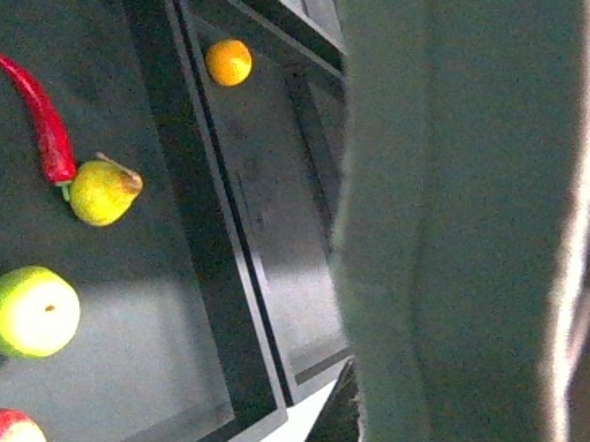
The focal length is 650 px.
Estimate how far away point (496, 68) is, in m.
0.054
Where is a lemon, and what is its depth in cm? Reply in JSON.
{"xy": [102, 191], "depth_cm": 68.0}
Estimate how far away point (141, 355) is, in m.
0.737
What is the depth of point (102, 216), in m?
0.692
